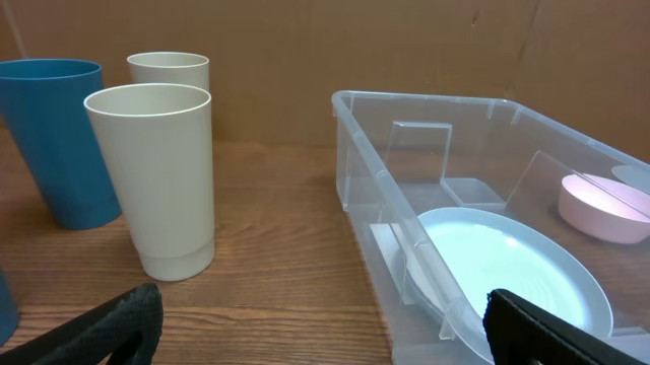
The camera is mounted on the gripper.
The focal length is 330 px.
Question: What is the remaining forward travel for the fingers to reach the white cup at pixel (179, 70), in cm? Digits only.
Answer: 30.7

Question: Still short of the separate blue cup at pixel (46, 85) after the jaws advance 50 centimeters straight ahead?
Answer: nope

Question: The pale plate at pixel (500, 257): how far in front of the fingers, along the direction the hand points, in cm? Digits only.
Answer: 20.8

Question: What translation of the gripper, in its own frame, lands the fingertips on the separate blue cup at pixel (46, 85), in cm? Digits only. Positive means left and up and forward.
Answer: (+23.9, +2.5, +21.5)

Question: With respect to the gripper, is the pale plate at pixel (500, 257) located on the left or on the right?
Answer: right

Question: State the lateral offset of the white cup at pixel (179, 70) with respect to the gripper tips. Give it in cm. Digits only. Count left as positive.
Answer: +16.2

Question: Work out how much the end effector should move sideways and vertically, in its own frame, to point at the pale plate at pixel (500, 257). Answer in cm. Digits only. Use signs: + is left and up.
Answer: (-18.5, -15.1)

